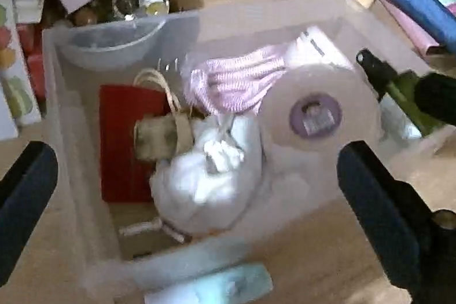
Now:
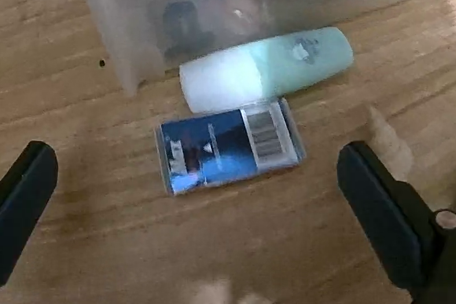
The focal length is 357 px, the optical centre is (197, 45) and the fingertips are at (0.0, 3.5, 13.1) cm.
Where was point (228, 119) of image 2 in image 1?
out of view
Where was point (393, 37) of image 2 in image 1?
[310, 255]
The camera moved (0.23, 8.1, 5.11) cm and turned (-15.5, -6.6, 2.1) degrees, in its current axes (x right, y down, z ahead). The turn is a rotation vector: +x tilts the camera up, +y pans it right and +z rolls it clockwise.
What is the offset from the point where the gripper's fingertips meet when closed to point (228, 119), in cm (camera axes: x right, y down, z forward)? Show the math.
Same point in image 1: out of view, so can't triangulate
Depth ≈ 12.6 cm
Right of the camera = (x - centre x) × depth / focal length = (228 - 197) × 12.6 / 357 = 1.1 cm
Down from the camera = (y - centre y) × depth / focal length = (119 - 45) × 12.6 / 357 = 2.6 cm
Offset = (right, down, depth) - fingertips = (1.1, 2.6, 12.6) - (0.0, 3.5, 13.1) = (1.1, -0.9, -0.5) cm
Would closing now pinch that exact spot? yes
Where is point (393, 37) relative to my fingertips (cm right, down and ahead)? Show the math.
Same point in image 1: (310, 255)
Lens distortion: too large to triangulate
Depth ≈ 15.4 cm
Right of the camera ≈ 9.5 cm
Down from the camera ≈ -0.4 cm
Offset = (right, down, depth) - fingertips = (9.5, -0.4, 15.4) - (0.0, 3.5, 13.1) = (9.5, -3.9, 2.3) cm
Would closing now pinch that exact spot? no
